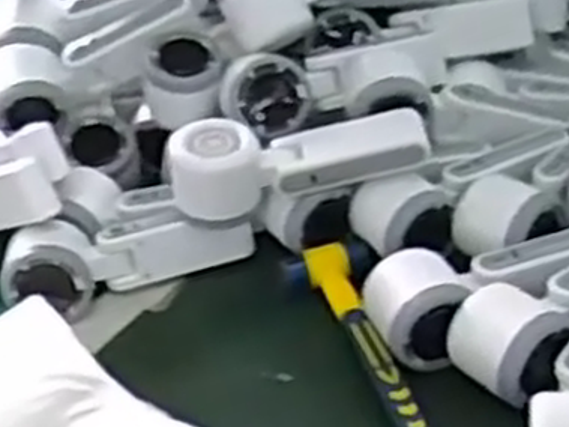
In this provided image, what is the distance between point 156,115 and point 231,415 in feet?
0.868

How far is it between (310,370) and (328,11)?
0.303 m

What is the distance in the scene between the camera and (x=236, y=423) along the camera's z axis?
2.172ft

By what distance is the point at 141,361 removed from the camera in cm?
71.1

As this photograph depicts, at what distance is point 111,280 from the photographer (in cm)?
75.7

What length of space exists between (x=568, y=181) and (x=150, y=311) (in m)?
0.285

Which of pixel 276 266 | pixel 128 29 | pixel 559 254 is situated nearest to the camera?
pixel 559 254

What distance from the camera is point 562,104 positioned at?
826 millimetres

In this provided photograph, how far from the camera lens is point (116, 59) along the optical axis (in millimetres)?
828

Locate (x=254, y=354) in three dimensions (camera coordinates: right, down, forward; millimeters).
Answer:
(-19, 87, 701)

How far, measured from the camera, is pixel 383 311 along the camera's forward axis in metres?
0.670

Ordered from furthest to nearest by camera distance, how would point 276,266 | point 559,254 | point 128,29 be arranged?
point 128,29 > point 276,266 > point 559,254

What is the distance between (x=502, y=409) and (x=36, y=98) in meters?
0.414

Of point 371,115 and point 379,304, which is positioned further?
point 371,115

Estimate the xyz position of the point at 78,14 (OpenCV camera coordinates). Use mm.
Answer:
(-154, -149, 851)

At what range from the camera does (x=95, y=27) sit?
85.0 cm

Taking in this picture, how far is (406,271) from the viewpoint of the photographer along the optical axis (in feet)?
2.233

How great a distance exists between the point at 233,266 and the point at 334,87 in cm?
15.0

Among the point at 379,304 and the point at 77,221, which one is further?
the point at 77,221

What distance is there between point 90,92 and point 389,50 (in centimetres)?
22.2

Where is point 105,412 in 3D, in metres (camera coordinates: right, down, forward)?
(-0.095, 0.106, 0.599)

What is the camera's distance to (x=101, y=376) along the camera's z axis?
62.5cm
